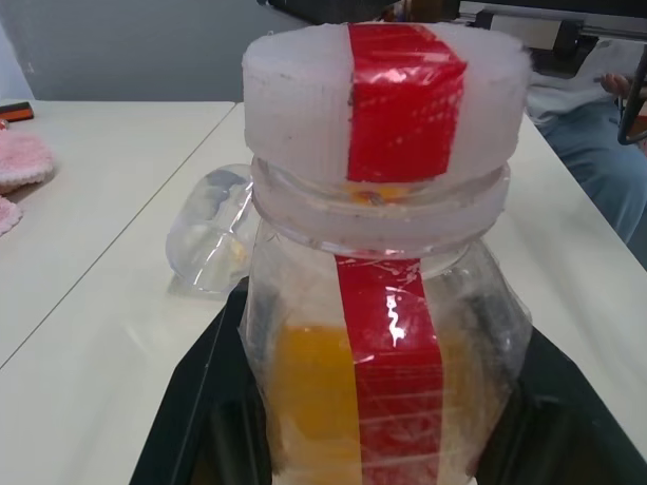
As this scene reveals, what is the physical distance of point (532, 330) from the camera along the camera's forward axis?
2.80 inches

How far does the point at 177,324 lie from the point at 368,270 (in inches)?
8.56

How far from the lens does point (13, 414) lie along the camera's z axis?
20.5 cm

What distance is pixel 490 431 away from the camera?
0.212 ft

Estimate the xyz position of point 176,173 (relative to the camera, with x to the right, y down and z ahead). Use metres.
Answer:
(-0.148, -0.070, 0.419)

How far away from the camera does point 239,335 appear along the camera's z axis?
6.9cm

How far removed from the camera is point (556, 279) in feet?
0.881

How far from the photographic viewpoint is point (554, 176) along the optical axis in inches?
15.42

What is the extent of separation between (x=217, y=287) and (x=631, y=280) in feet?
0.871

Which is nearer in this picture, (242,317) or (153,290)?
(242,317)

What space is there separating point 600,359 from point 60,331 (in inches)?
12.11

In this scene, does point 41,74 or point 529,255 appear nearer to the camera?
point 529,255

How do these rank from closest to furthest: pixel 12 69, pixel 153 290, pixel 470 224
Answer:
pixel 470 224 < pixel 153 290 < pixel 12 69

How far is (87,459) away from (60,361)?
6.8 centimetres

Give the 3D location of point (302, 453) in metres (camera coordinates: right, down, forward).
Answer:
(-0.003, 0.033, 0.064)

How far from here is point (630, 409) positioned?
7.63 inches

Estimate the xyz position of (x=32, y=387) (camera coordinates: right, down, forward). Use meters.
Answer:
(-0.155, 0.078, 0.217)

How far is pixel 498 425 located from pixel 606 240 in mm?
299

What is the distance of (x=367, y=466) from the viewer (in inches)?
2.46

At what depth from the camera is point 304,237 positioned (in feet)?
0.201

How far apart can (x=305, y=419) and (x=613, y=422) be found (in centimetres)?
4.4

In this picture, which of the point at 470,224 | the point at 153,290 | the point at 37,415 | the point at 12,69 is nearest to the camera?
the point at 470,224
